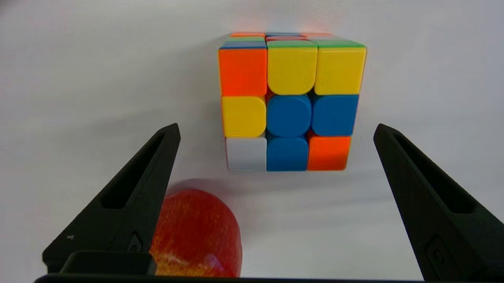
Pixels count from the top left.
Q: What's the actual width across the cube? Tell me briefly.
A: Maybe 24 mm.
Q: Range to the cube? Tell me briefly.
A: 134 mm from the camera.
